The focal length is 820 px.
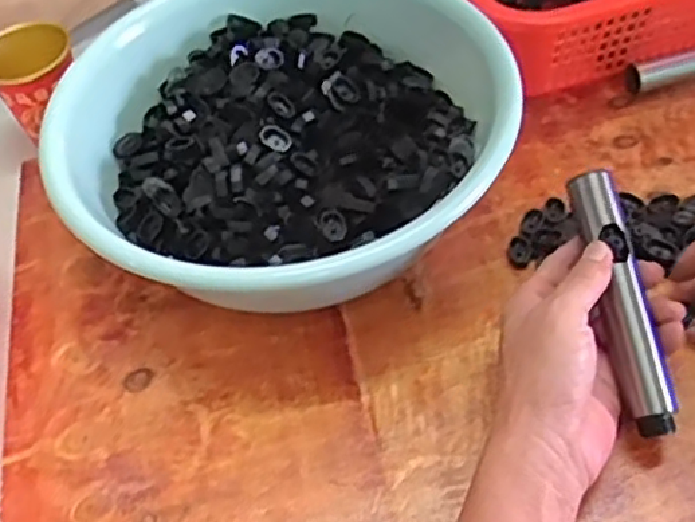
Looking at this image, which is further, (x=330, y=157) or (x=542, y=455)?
(x=330, y=157)

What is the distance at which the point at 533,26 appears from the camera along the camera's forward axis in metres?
0.56

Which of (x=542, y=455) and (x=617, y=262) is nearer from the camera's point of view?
(x=542, y=455)

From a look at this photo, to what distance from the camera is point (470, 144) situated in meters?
0.54

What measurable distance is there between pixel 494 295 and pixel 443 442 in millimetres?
108

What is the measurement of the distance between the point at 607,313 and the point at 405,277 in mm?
140

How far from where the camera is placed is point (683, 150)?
1.965 ft

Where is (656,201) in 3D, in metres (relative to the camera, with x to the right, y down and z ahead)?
(0.211, -0.040, 0.564)

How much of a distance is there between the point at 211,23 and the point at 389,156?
19.6 centimetres

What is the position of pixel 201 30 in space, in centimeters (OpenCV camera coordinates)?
(-11.1, -17.6, 62.9)

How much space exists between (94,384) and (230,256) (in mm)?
122

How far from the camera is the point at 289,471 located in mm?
472

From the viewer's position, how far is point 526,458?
402mm

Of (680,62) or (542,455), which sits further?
(680,62)

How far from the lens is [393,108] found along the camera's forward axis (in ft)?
1.91

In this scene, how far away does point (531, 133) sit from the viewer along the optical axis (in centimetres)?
62.4

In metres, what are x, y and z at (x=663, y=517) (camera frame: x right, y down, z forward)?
(0.169, 0.138, 0.438)

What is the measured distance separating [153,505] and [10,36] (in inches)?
15.14

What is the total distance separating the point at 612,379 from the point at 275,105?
0.29m

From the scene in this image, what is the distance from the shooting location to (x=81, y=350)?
0.53 meters

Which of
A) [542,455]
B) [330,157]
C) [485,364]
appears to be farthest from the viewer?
[330,157]

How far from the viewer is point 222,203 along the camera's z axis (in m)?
0.52

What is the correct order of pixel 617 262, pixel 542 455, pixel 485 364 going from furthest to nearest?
pixel 485 364 > pixel 617 262 > pixel 542 455
